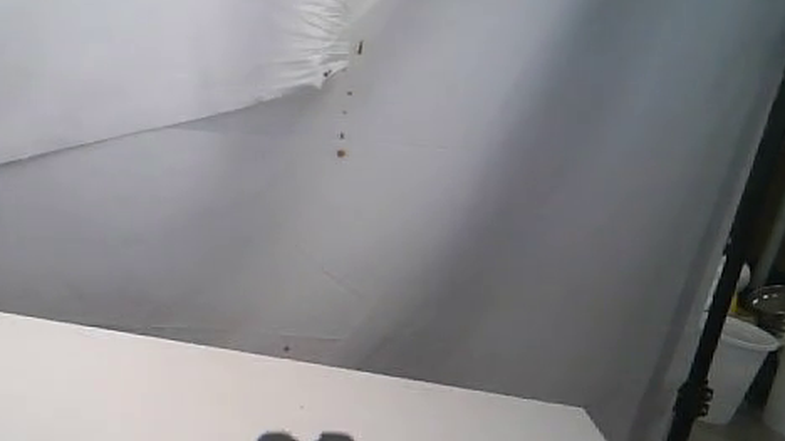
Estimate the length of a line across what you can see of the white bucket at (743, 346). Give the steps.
Real size ≈ 32.5 cm
Opposite edges: (722, 423), (753, 325)
Size in the image = √((753 - 722)² + (423 - 325)²) = 103 px
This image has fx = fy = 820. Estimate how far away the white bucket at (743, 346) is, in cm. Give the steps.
Depth = focal length · real size / size in the image = 820 · 32.5 / 103 = 258.7 cm
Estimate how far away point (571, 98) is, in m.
0.938
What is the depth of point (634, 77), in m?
0.929
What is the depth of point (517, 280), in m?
1.016
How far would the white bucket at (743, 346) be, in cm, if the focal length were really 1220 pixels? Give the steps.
Depth = focal length · real size / size in the image = 1220 · 32.5 / 103 = 385.0 cm
